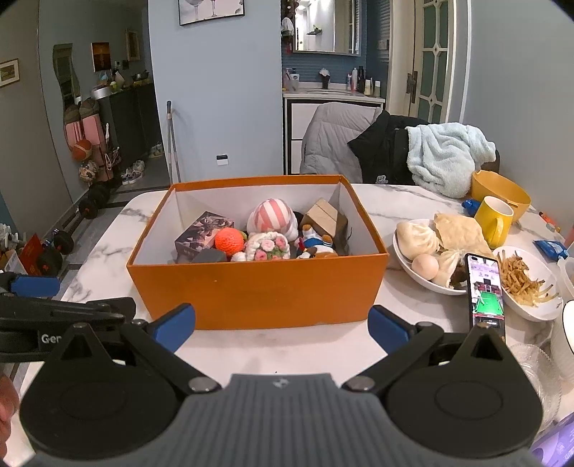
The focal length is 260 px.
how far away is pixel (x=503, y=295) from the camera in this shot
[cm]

31.1 cm.

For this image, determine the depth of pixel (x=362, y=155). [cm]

90.9 cm.

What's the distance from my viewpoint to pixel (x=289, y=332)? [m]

0.335 m.

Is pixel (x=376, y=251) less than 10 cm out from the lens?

Nope.

